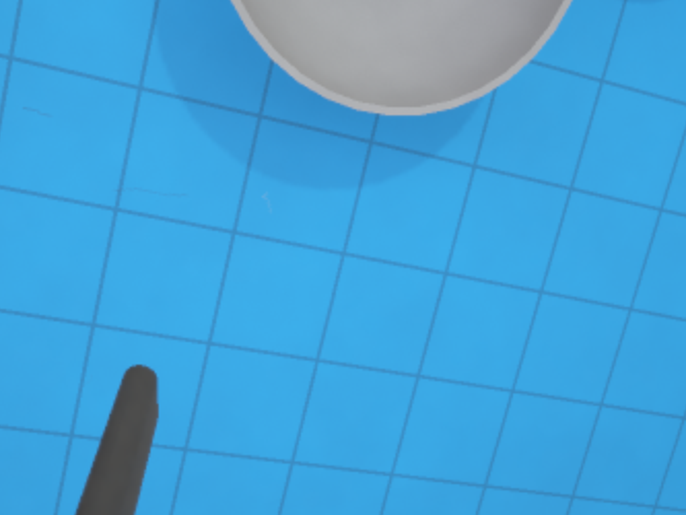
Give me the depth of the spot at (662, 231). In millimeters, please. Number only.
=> 378
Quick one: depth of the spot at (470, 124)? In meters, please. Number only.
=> 0.338
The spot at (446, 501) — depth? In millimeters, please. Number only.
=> 376
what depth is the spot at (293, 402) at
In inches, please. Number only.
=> 13.5
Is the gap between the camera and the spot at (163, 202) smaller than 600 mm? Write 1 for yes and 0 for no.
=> 1
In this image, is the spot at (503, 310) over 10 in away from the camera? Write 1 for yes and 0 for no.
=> 1
